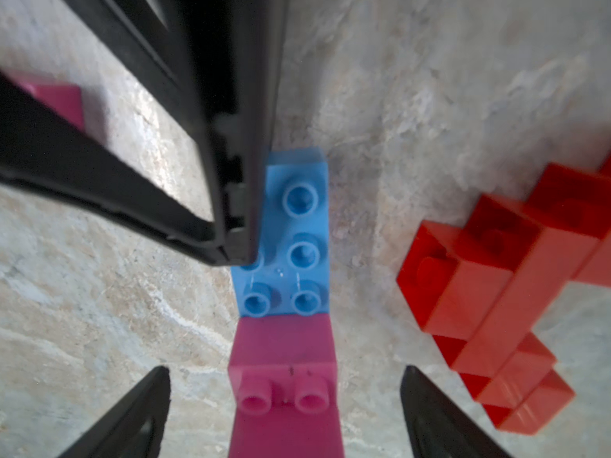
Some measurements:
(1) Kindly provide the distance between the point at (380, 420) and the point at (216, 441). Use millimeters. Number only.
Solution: 123
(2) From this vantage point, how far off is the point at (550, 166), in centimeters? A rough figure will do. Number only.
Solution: 11
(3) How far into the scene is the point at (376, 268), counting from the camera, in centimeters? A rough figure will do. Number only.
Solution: 13
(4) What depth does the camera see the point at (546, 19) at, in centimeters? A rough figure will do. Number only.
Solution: 9
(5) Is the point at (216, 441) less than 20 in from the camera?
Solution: yes
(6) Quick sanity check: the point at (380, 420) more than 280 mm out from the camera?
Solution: no
